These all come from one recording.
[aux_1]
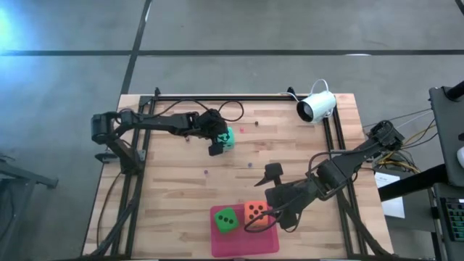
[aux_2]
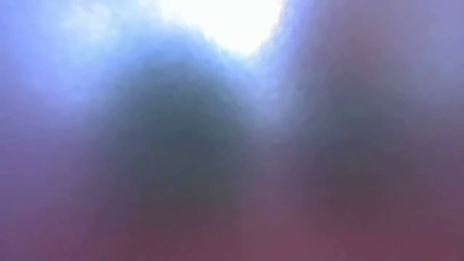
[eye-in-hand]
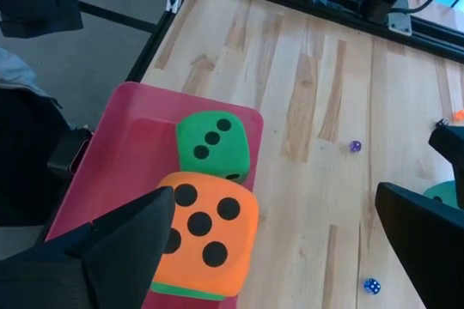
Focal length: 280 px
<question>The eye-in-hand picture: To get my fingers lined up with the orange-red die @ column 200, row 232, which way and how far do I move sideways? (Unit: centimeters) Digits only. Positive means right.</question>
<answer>-4.9</answer>
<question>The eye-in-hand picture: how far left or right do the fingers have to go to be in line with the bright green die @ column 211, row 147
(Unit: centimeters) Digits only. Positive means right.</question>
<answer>-5.9</answer>
